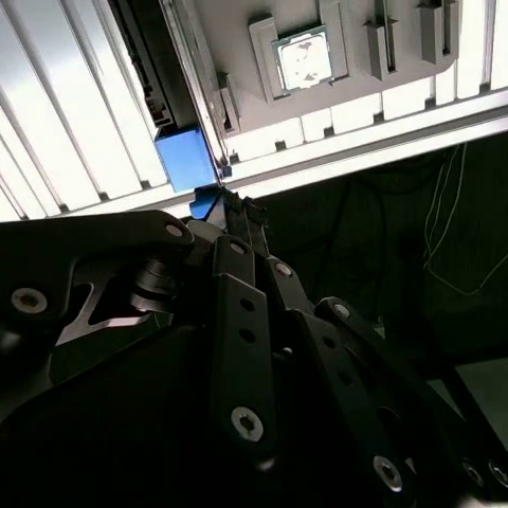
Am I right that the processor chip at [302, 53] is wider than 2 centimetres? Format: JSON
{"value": true}
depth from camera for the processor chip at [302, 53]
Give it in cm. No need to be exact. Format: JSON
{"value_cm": 29}
